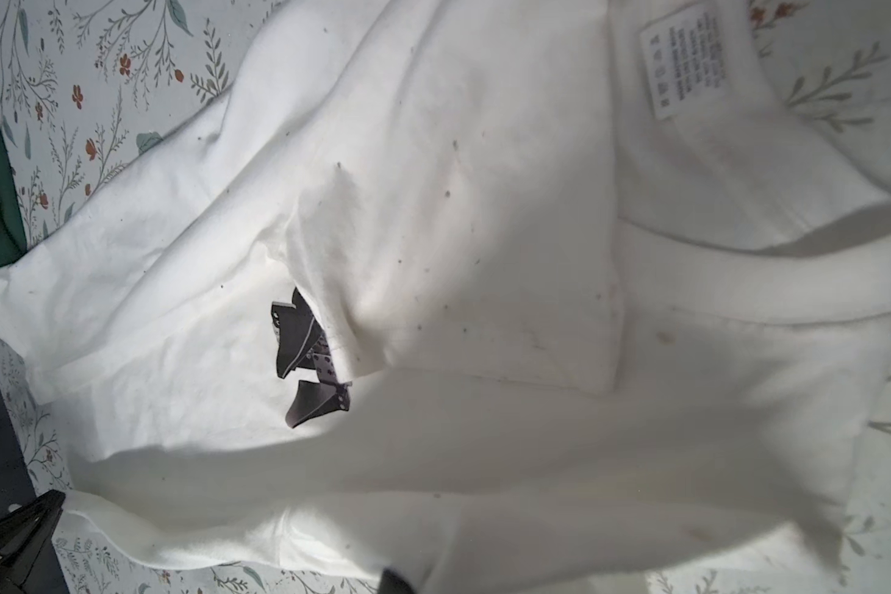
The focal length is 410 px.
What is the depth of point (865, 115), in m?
0.127
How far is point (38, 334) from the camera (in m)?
0.434
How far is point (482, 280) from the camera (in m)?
0.197
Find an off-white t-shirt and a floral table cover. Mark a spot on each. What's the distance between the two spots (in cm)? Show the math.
Off-white t-shirt: at (602, 288), depth ≈ 17.1 cm
Floral table cover: at (97, 52), depth ≈ 31.2 cm
Gap in the image plane ≈ 36.8 cm
Depth gap = 31.2 - 17.1 = 14.1 cm
Straight-line distance = √(gap in the image plane² + depth gap²) = √(36.8² + 14.1²) = 39.4 cm
